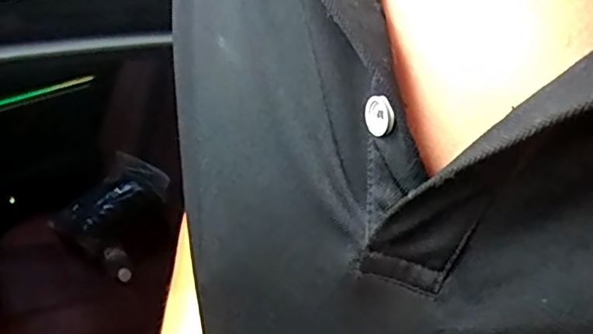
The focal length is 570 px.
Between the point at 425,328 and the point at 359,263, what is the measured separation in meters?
0.027

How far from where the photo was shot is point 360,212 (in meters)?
0.176

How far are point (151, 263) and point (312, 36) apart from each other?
1400 millimetres

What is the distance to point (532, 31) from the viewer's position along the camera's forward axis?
15.1 centimetres

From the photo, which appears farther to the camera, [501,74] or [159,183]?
[159,183]

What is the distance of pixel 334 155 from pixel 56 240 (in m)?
1.552

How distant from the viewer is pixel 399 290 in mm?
172

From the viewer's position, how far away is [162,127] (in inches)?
75.94

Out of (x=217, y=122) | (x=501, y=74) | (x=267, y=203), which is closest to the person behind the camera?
(x=501, y=74)

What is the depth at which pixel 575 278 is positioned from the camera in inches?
5.60

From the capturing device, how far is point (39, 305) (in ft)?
4.453

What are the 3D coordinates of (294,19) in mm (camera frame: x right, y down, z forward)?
(-1, -51, 197)

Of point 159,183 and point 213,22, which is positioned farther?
point 159,183

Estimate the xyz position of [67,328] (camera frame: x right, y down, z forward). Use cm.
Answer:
(-54.2, 38.2, 134.4)

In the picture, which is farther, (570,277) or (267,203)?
(267,203)

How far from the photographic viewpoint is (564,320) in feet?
0.468

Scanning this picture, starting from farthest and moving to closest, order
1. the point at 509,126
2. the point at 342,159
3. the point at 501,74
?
the point at 342,159 → the point at 501,74 → the point at 509,126

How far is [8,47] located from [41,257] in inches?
47.48

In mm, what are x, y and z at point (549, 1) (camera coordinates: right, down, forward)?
(66, -43, 149)

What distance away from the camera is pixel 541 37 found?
0.150 metres

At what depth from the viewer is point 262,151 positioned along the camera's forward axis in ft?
0.673

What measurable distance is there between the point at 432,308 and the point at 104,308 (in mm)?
1372

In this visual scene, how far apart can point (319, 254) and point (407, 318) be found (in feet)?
0.111
